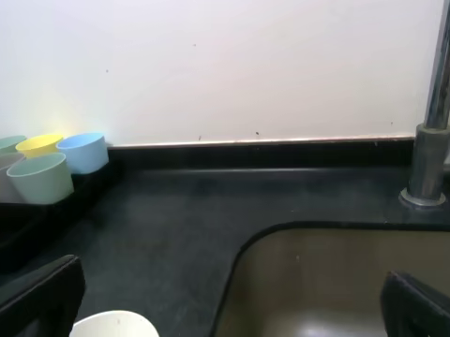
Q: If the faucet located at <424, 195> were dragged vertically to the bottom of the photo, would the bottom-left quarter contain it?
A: No
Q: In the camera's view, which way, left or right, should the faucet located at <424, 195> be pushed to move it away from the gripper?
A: Right
